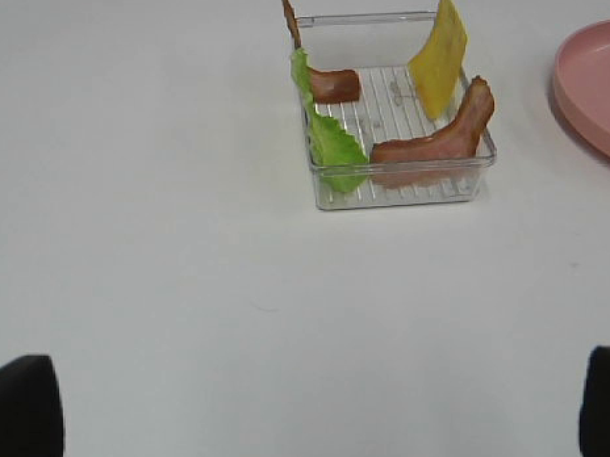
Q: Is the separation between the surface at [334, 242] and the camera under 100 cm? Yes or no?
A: yes
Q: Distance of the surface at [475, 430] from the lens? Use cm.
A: I'd say 37.4 cm.
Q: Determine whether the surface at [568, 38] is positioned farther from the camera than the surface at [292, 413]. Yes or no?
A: yes
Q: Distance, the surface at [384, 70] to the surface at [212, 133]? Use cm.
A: That's roughly 17.6 cm.
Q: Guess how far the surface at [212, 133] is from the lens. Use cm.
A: 54.2 cm or so.
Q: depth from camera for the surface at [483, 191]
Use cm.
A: Roughly 50.0 cm from the viewpoint.
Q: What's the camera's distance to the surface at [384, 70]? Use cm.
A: 60.1 cm, roughly.
